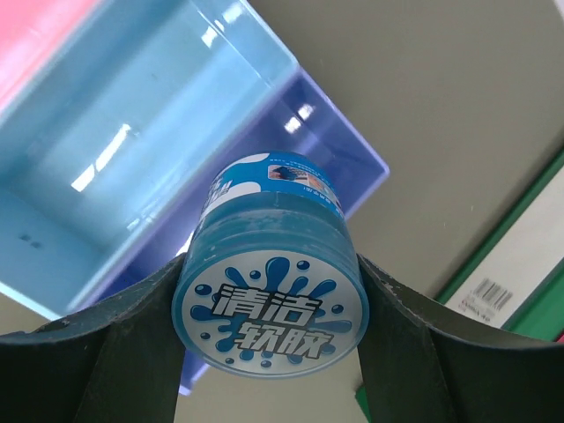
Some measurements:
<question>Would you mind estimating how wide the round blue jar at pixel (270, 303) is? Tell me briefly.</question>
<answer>About 5.7 cm across.</answer>
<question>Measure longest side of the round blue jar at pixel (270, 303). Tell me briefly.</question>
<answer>I make the round blue jar at pixel (270, 303) about 8.7 cm.</answer>
